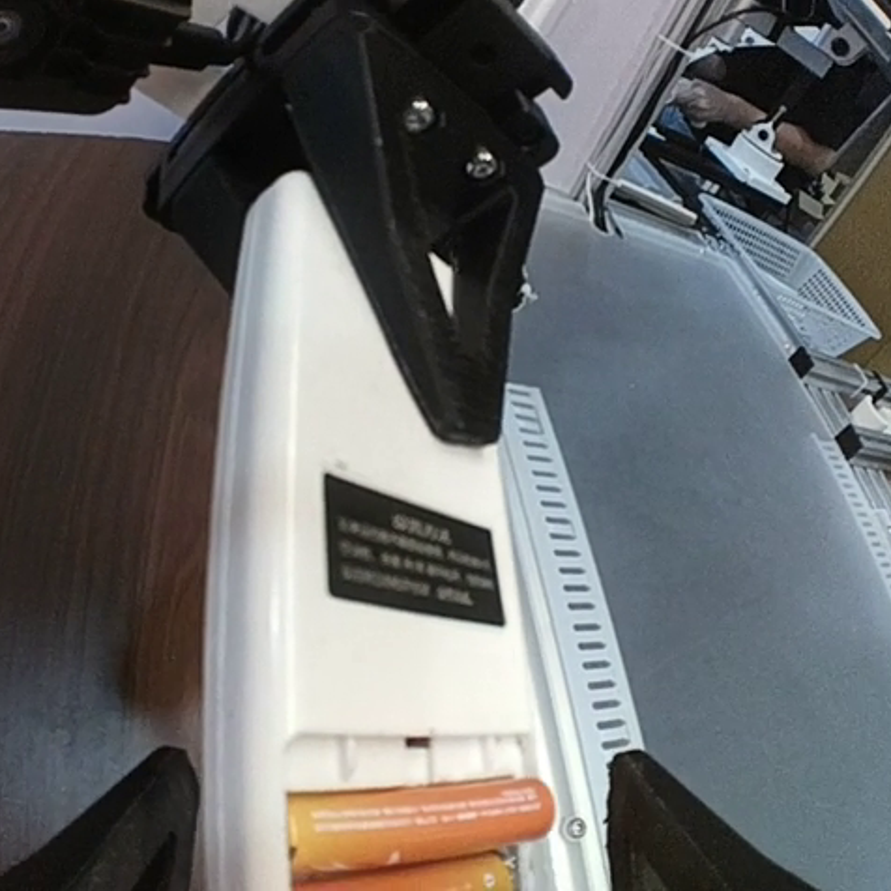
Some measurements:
Prompt: I need the distance from the fingertips to the orange battery seen at (360,830). Roughly is fine.
Response: 0.03 m

